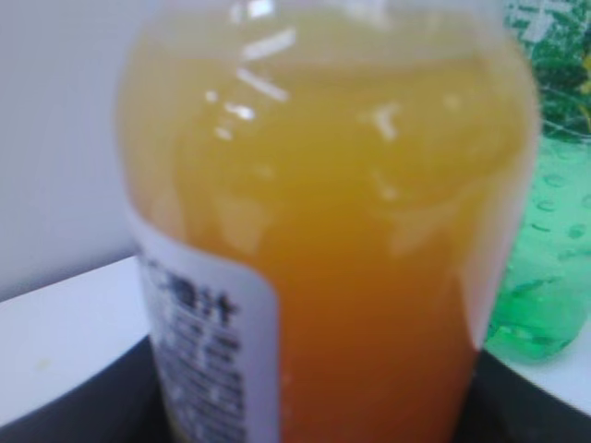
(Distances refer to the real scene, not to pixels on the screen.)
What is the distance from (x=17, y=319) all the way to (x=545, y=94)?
0.20 m

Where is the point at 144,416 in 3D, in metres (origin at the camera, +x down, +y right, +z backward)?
(0.031, -0.023, -0.068)

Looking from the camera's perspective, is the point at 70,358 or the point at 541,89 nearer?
the point at 541,89

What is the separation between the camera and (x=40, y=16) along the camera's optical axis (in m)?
0.16

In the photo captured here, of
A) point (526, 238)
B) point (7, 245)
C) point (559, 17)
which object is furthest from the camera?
point (7, 245)

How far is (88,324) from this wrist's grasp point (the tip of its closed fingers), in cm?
9.8

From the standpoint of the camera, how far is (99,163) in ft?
0.65

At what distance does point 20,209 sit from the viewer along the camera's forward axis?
0.18 m

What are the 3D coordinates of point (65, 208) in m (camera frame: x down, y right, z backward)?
(0.000, -0.100, -0.195)

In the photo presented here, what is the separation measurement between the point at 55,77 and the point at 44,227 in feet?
0.21

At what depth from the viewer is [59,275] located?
20.3 centimetres

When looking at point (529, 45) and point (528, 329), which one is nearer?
point (529, 45)

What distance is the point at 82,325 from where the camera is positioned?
172mm

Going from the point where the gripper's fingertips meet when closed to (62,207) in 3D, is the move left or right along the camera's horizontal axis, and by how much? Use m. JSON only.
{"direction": "left", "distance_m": 0.103}

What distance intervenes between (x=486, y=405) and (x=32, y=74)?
6.97 inches

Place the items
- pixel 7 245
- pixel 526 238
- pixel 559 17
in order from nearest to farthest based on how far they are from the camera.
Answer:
pixel 559 17 < pixel 526 238 < pixel 7 245

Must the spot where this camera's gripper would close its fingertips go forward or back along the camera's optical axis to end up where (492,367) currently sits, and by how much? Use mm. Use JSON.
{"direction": "back", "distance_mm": 38}

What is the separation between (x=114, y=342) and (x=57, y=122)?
3.47 inches

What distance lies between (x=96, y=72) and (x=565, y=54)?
0.534 ft

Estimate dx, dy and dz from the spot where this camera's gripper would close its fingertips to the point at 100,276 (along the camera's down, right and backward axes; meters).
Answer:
(-0.003, -0.088, -0.077)

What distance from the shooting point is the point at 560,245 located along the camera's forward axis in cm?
14.8

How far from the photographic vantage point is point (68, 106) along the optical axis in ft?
0.59

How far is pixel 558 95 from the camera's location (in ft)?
0.43

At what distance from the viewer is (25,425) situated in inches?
2.53

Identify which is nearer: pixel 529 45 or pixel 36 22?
pixel 529 45

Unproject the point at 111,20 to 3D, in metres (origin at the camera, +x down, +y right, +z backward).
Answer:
(-0.072, -0.072, -0.175)

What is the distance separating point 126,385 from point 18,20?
0.14 metres
